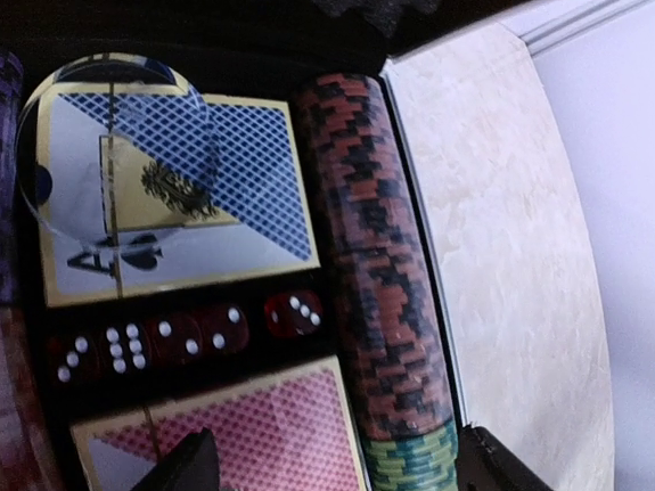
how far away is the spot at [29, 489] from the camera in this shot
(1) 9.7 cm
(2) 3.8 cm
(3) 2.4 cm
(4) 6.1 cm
4
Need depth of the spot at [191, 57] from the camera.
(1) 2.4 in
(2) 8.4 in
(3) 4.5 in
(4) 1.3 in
3
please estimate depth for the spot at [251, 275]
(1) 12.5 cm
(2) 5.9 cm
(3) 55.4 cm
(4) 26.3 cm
1
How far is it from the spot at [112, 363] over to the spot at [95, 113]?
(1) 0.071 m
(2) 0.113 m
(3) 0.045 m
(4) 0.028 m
1
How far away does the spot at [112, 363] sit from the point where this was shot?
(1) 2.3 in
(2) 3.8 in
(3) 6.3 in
2
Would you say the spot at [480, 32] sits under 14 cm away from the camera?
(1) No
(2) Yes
1
